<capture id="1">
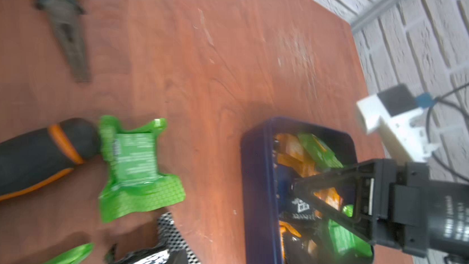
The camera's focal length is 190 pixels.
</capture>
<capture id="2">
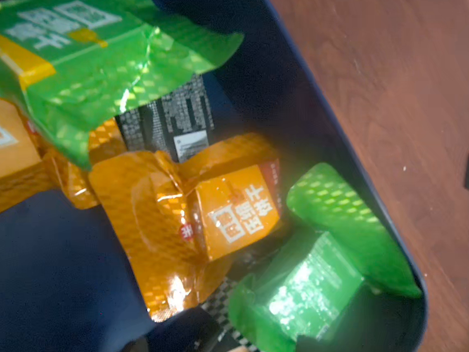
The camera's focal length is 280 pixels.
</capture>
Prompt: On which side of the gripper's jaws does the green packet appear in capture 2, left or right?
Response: Right.

